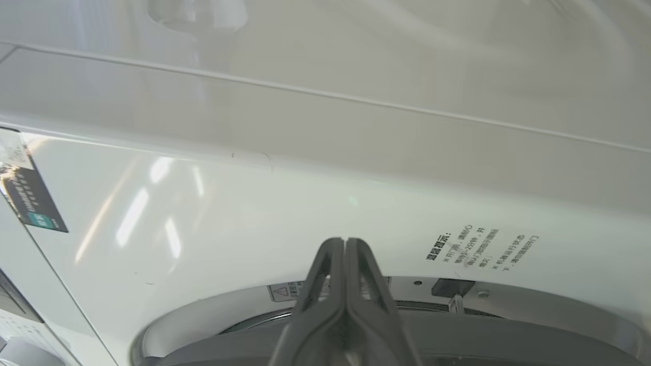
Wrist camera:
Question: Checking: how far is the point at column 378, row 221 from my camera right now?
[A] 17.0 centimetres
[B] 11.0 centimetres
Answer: A

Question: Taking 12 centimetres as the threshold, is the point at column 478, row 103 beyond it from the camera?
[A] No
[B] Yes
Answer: B

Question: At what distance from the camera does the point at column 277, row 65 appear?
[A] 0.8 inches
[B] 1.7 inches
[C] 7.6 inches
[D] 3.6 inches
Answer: C

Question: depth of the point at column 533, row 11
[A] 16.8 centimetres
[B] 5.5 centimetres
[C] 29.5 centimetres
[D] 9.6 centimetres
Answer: C

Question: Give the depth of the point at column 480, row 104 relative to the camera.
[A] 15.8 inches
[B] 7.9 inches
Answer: B

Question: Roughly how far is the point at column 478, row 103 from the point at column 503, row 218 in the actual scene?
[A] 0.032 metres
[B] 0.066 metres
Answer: B

